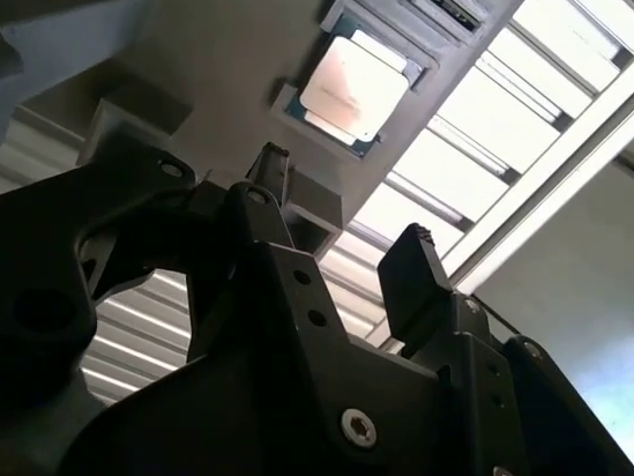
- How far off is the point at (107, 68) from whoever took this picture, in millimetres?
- I'd estimate 224 mm.
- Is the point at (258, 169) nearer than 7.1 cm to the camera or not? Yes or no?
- no
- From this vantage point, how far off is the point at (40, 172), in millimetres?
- Looks like 263 mm.
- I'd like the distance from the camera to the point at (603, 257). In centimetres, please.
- It's about 131.5 cm away.
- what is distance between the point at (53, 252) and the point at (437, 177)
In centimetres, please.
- I get 22.5 cm.
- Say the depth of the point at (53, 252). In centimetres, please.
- It's about 7.1 cm away.
